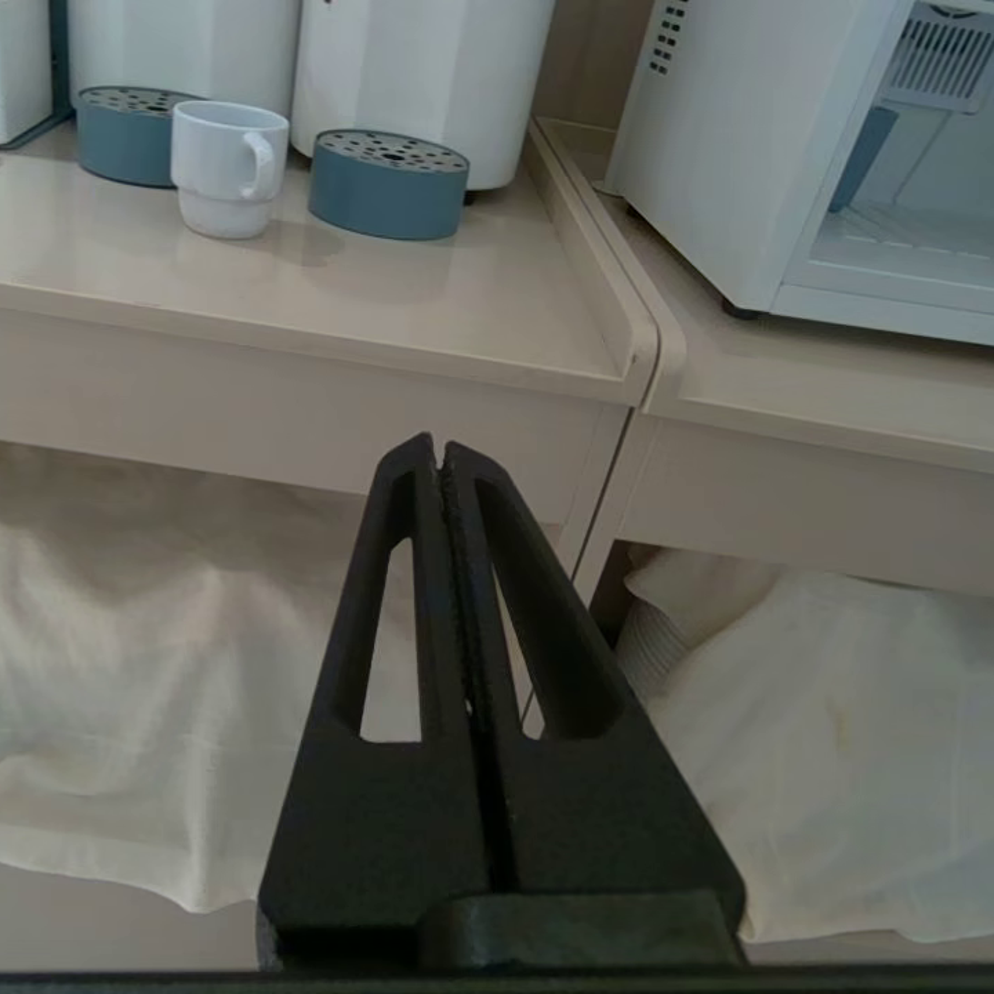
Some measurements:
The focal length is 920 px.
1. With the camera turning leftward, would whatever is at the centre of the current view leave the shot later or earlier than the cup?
earlier
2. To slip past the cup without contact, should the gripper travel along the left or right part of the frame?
right
